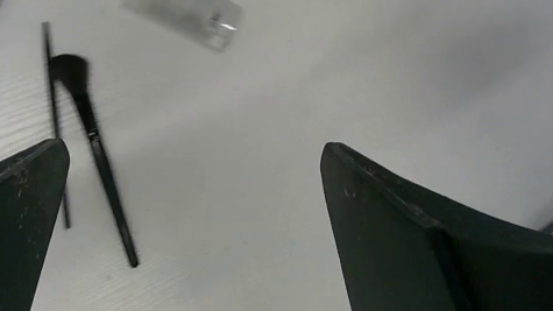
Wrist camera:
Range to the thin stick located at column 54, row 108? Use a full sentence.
Along the camera's viewing axis, the thin stick located at column 54, row 108 is 35.4 cm out.

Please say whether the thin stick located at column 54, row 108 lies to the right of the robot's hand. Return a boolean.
False

